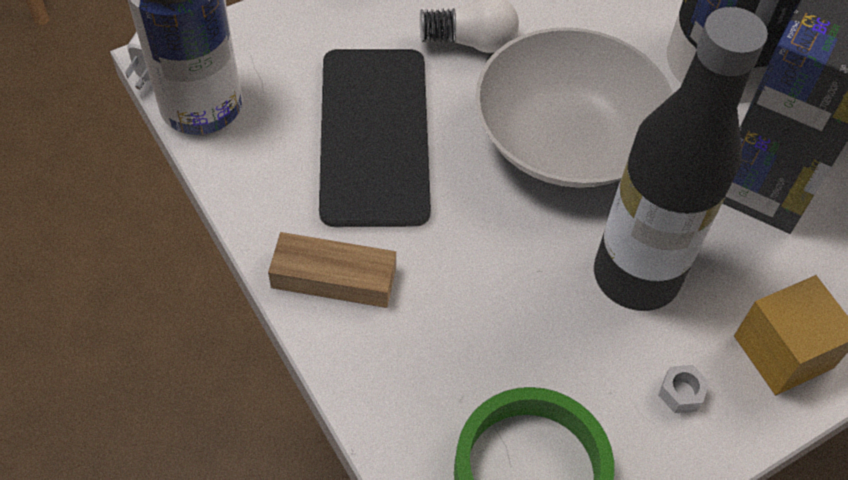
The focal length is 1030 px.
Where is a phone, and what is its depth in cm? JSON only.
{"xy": [374, 139], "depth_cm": 74.1}
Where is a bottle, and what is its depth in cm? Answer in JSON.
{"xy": [680, 169], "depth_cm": 55.9}
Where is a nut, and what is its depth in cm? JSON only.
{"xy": [686, 377], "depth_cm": 64.9}
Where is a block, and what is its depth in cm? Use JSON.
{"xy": [794, 334], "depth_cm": 62.3}
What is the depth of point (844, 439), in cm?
152.0
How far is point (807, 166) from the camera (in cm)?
66.1
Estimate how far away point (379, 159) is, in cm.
73.1
